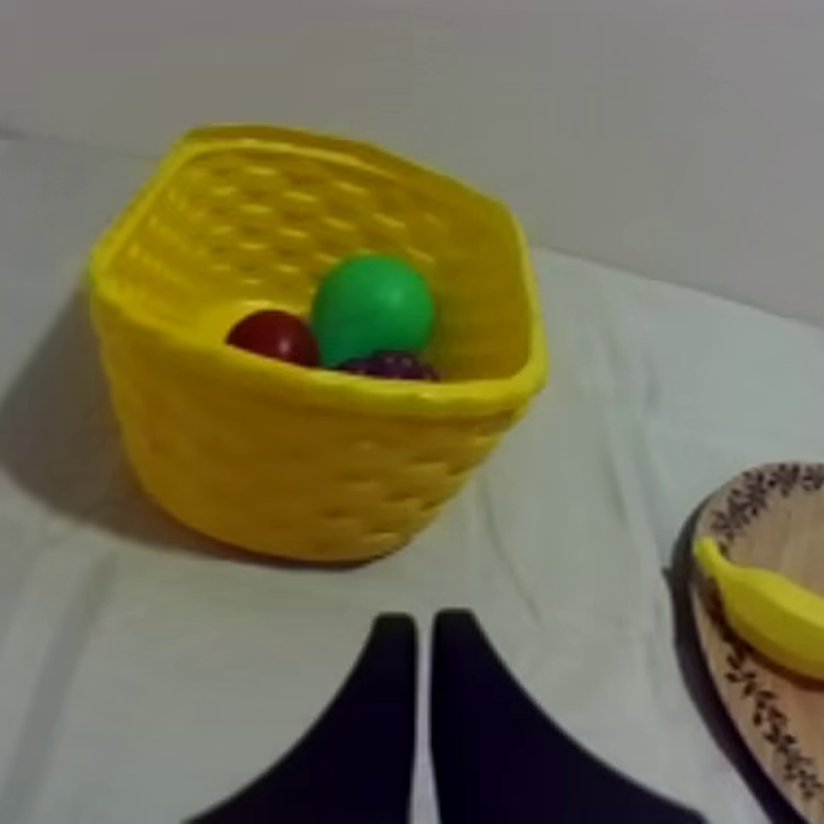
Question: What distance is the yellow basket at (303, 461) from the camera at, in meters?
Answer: In this image, the depth of the yellow basket at (303, 461) is roughly 0.303 m.

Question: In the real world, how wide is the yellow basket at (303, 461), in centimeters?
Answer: Side to side, the width of the yellow basket at (303, 461) is about 17.6 cm.

